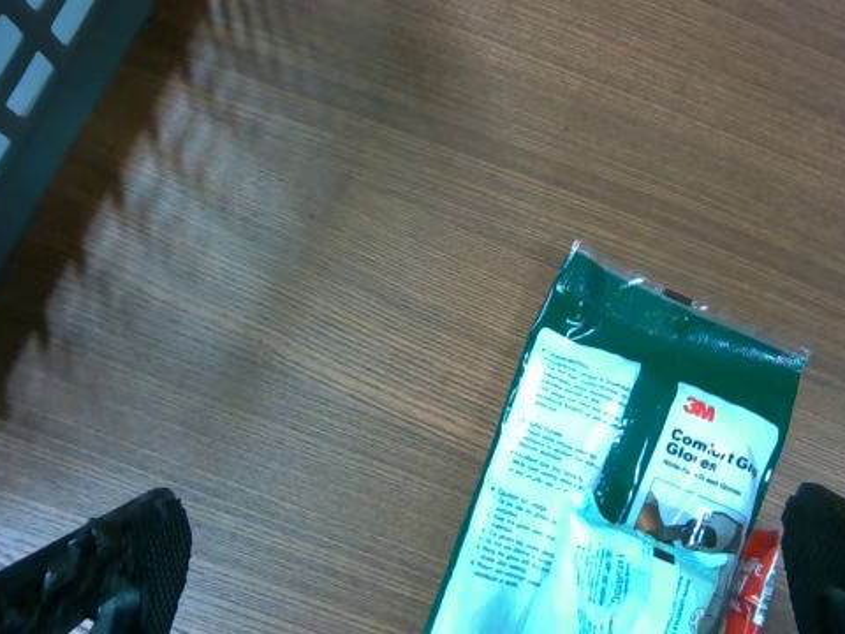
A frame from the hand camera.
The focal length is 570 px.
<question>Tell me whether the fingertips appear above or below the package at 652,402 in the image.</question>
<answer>The fingertips appear below the package at 652,402 in the image.</answer>
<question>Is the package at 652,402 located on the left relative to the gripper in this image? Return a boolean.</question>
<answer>false</answer>
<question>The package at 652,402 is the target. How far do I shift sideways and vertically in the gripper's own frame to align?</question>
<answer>Shift 0.078m right and 0.082m down.</answer>
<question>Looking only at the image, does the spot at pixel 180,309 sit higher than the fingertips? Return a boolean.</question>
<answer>True.</answer>
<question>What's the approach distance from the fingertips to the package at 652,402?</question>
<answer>Around 0.155m forward.</answer>
